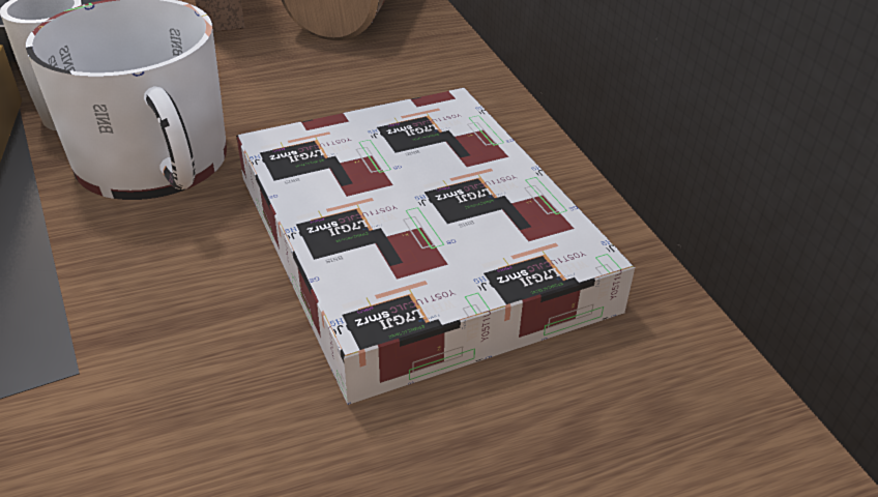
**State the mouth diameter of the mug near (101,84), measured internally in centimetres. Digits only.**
8

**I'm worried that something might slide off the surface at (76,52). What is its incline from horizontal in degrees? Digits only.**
88

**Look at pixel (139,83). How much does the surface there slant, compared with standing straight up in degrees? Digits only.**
2

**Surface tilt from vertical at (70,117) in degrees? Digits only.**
3

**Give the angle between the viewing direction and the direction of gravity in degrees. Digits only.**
50

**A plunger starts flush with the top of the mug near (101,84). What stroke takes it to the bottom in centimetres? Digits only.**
7

